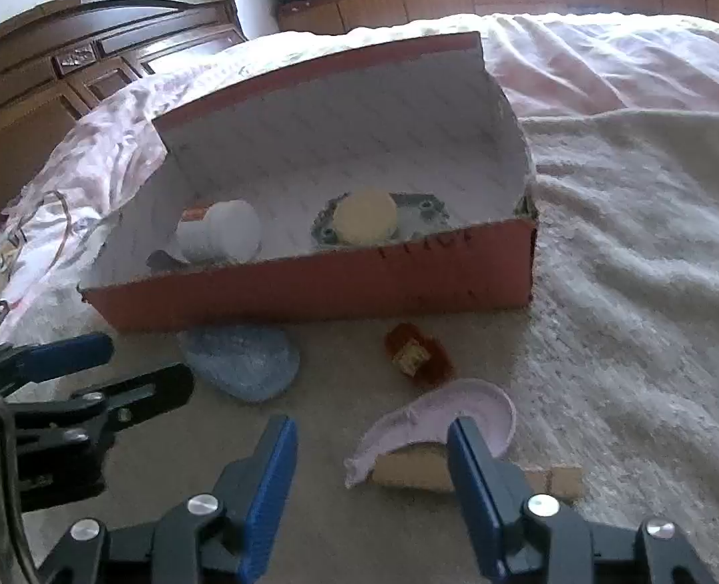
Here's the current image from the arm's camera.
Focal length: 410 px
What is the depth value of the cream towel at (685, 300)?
15.1 centimeters or so.
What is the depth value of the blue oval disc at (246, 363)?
19.5 centimeters or so.
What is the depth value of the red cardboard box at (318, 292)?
19.1 centimeters or so.
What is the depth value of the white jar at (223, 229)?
23.8 centimeters or so.
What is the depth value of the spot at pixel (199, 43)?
143.1 centimeters or so.
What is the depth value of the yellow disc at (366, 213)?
19.4 centimeters or so.
